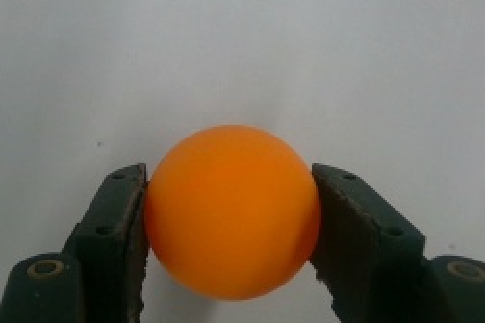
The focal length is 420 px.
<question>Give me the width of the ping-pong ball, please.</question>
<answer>around 3.5 cm</answer>
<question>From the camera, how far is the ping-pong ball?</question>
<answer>around 7.6 cm</answer>
